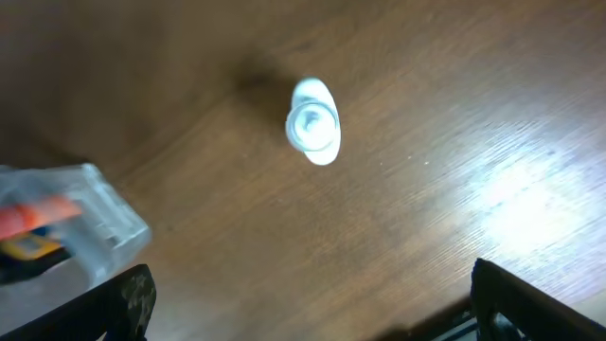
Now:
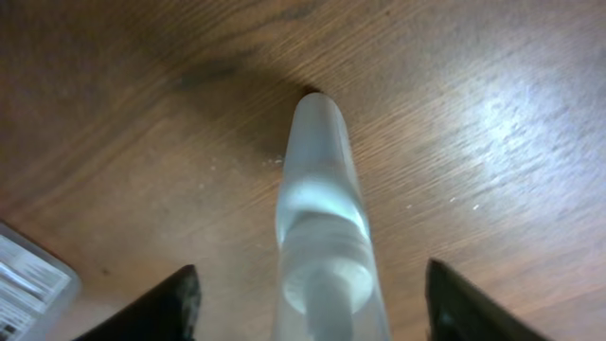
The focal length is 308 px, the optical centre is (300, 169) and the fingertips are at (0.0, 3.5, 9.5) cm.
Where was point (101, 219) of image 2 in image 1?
[177, 183]
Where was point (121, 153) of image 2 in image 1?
[199, 132]
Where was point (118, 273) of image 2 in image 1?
[178, 229]
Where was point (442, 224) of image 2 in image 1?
[406, 178]
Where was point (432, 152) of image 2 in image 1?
[389, 124]
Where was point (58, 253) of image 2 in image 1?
[141, 214]
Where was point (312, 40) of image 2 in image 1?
[311, 60]
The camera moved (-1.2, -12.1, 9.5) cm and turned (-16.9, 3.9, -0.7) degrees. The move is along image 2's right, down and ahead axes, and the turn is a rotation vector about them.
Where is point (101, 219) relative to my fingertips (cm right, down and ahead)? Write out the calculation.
Match in image 1: (177, 183)
Lens distortion: small
Corrected for the turn = (177, 183) rotated by (16.9, -3.9, 0.7) degrees = (148, 88)
Disparity in y = 88 - 219 = -131 px
Pixels from centre = 88 - 169 = -81 px
Depth = (focal length * move down - pixels from centre * move ahead) / disparity = (308 * (-12.1) - (-81) * 9.5) / (-131) = (-3726.8 - (-769.5)) / (-131) = -2957.3 / (-131) = 22.6 cm
Right of the camera = (x - centre x) * depth / focal length = (101 - 300) * 22.6 / 308 = -14.6 cm
Down from the camera = (y - centre y) * depth / focal length = (219 - 169) * 22.6 / 308 = 3.7 cm
From the fingertips = (right, down, depth) - fingertips = (-14.6, 3.7, 22.6) - (0.0, 3.5, 9.5) = (-14.6, 0.2, 13.1) cm
Between the fingers? no
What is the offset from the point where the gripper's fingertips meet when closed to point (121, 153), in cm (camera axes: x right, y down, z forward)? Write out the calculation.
Match in image 1: (199, 132)
Lens distortion: small
Corrected for the turn = (199, 132) rotated by (16.9, -3.9, 0.7) degrees = (166, 29)
Disparity in y = 29 - 153 = -124 px
Pixels from centre = 29 - 169 = -140 px
Depth = (focal length * move down - pixels from centre * move ahead) / disparity = (308 * (-12.1) - (-140) * 9.5) / (-124) = (-3726.8 - (-1330)) / (-124) = -2396.8 / (-124) = 19.3 cm
Right of the camera = (x - centre x) * depth / focal length = (121 - 300) * 19.3 / 308 = -11.2 cm
Down from the camera = (y - centre y) * depth / focal length = (153 - 169) * 19.3 / 308 = -1.0 cm
From the fingertips = (right, down, depth) - fingertips = (-11.2, -1.0, 19.3) - (0.0, 3.5, 9.5) = (-11.2, -4.5, 9.8) cm
Between the fingers? no
